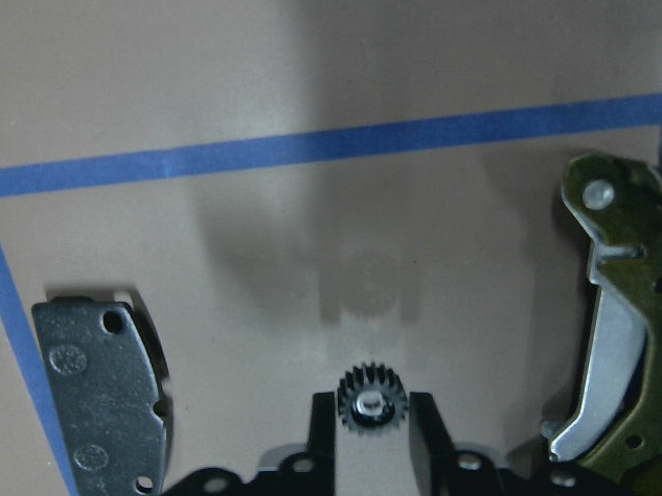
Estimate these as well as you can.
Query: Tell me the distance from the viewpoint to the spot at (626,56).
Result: 153 mm.
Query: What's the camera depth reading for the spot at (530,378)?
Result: 192 mm.
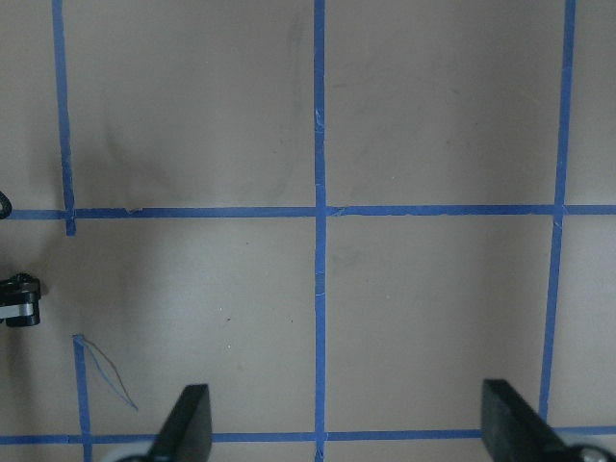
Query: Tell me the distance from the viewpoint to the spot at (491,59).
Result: 425 mm.
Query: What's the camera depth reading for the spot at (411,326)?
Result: 460 mm.
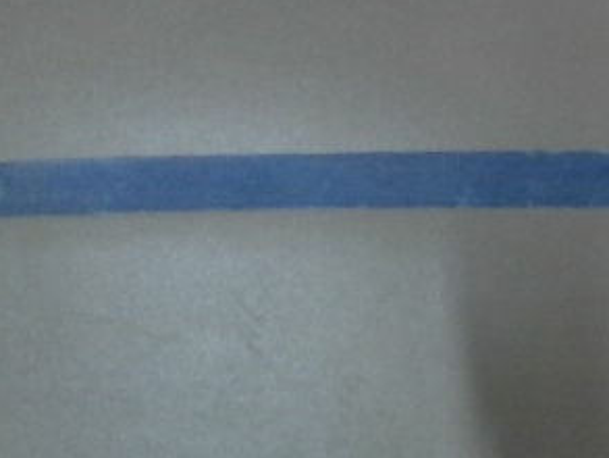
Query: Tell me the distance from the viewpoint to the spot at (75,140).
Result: 185 mm.
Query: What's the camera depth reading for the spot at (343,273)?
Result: 178 mm.
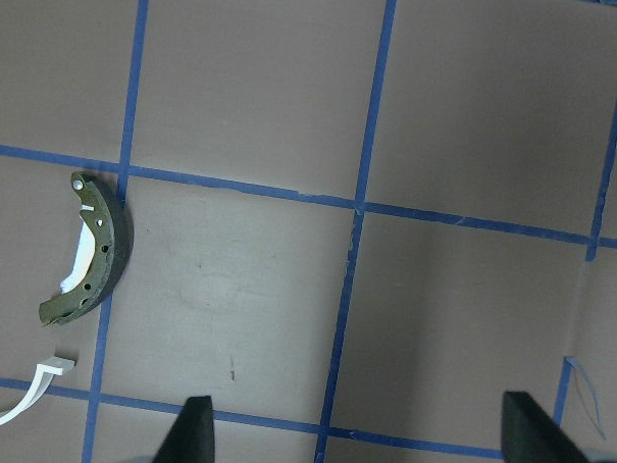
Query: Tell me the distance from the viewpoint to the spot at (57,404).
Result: 495 mm.
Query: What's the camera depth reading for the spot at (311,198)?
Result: 477 mm.
